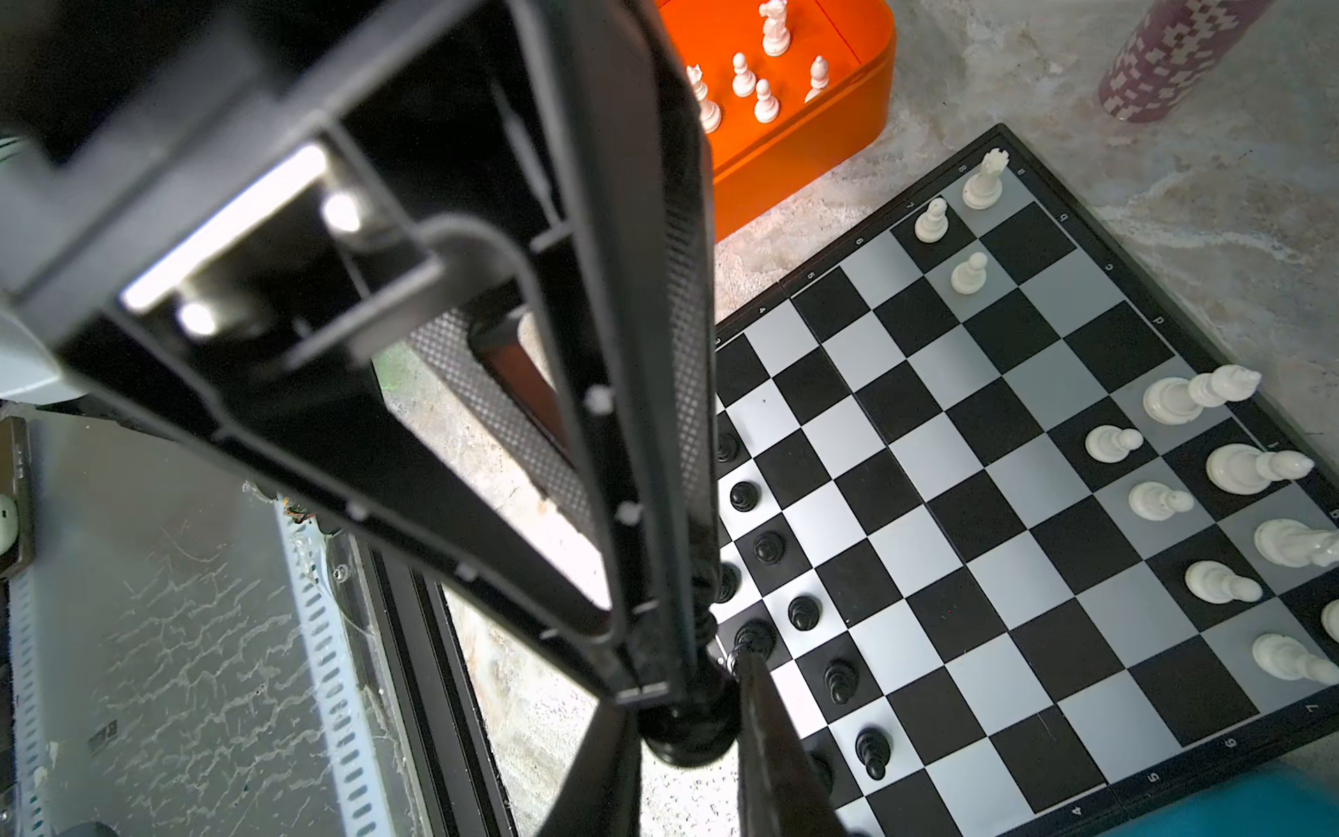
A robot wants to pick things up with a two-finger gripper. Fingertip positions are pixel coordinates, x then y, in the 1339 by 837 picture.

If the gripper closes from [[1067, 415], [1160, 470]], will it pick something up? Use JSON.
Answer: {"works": true}

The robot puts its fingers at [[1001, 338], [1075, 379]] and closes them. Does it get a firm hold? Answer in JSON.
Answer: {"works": false, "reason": "misses"}

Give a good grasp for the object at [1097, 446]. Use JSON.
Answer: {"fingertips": [[1074, 420], [1153, 461]]}

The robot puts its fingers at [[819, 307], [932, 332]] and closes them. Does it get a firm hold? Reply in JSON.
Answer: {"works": false, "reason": "misses"}

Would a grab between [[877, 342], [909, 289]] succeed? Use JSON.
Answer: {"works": false, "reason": "misses"}

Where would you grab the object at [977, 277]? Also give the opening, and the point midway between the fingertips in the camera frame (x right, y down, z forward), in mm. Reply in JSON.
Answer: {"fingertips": [[953, 303], [988, 248]], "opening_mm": 31, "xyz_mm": [145, -65, 242]}

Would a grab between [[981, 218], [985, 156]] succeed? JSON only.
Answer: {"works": true}

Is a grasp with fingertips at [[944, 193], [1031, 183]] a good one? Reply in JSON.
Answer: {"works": true}

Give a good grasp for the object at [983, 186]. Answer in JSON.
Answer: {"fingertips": [[930, 180], [1044, 199]]}

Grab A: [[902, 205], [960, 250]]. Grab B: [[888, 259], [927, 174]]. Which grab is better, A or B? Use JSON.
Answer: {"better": "A", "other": "slips"}

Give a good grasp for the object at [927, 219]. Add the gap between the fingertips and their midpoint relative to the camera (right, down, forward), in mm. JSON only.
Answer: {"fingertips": [[930, 260], [935, 190]], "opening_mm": 38, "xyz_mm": [130, -93, 252]}

